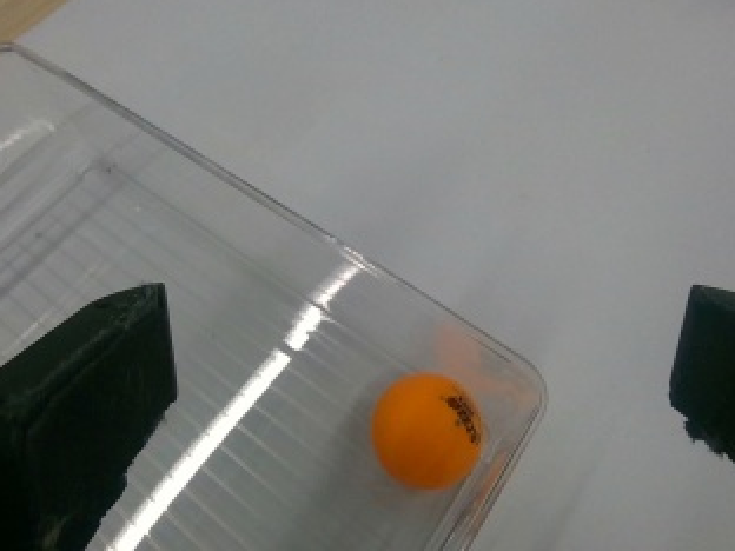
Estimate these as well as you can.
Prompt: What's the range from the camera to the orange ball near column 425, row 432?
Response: Around 17.6 centimetres

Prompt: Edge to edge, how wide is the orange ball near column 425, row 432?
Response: Around 4.0 centimetres

